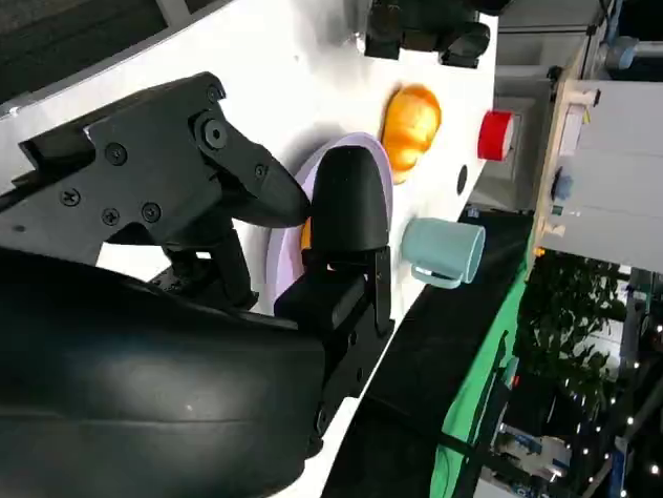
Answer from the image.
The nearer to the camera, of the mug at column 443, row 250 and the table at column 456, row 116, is the mug.
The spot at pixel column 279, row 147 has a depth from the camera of 0.291 m.
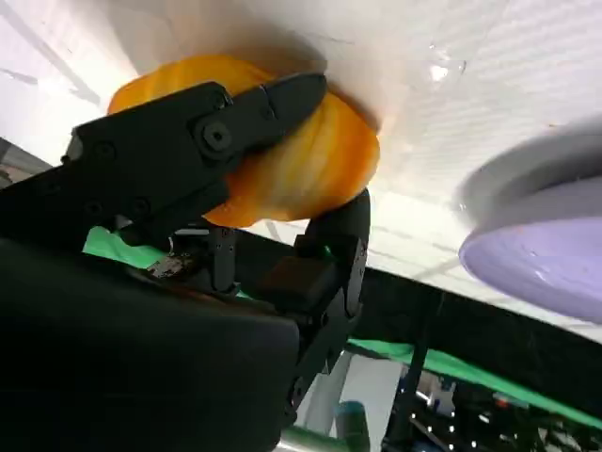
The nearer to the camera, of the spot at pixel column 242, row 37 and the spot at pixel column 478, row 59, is the spot at pixel column 478, row 59.
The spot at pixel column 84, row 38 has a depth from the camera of 0.163 m.
